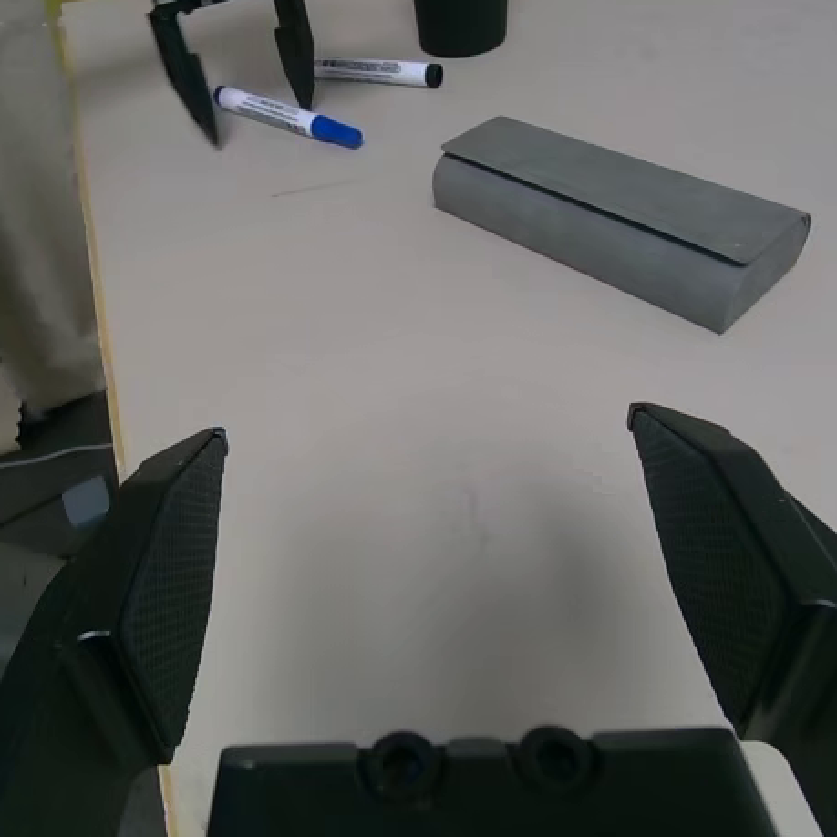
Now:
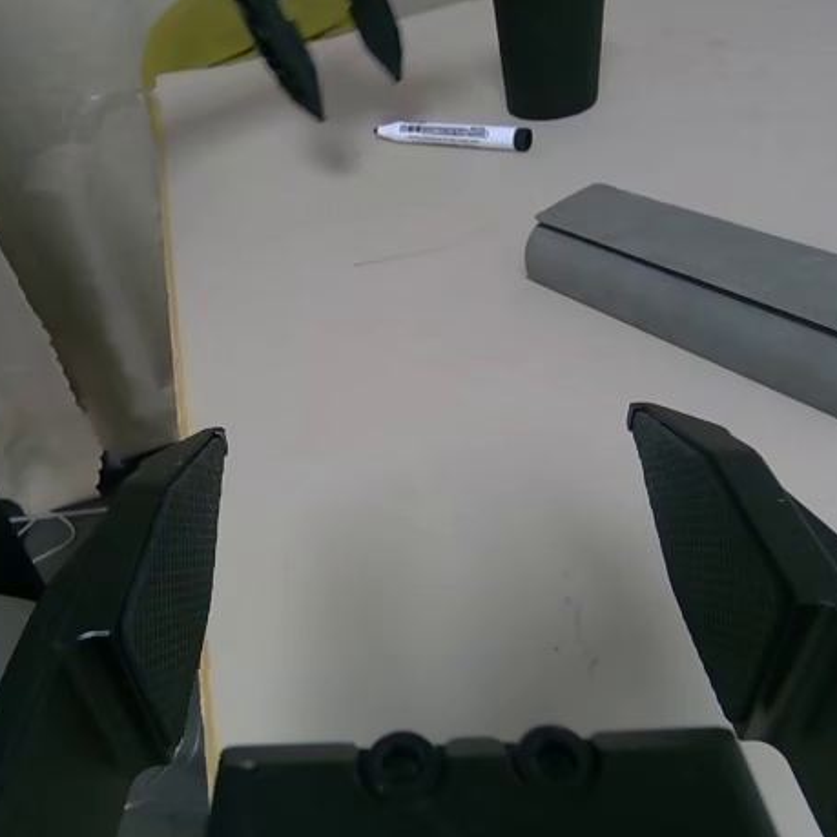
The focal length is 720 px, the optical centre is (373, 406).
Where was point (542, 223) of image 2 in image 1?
[448, 153]
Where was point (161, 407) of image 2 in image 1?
[83, 356]
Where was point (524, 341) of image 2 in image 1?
[431, 264]
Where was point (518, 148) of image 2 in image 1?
[430, 84]
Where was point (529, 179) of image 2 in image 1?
[439, 113]
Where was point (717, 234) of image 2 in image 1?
[605, 163]
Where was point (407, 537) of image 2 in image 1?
[323, 439]
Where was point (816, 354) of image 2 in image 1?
[683, 268]
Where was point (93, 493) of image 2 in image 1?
[13, 445]
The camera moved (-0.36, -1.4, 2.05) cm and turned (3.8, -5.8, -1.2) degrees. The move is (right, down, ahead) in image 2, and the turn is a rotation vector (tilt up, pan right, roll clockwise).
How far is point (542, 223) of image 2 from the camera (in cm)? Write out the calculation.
In image 1: (448, 153)
Lens distortion: small
Without the rotation = (448, 153) rotated by (-3.8, 5.8, 1.2) degrees = (525, 204)
Disparity in y = 204 - 223 = -19 px
Pixels from centre = 204 - 406 = -202 px
Depth = (focal length × move down - pixels from centre × move ahead) / disparity = (720 × (-1.4) - (-202) × 2.05) / (-19) = (-1008 - (-414.1)) / (-19) = -593.9 / (-19) = 31.3 cm
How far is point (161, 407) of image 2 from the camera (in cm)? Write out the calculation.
In image 1: (83, 356)
Lens distortion: small
Without the rotation = (83, 356) rotated by (-3.8, 5.8, 1.2) degrees = (166, 400)
Disparity in y = 400 - 407 = -7 px, too small to triangulate
Depth ≈ 132.7 cm
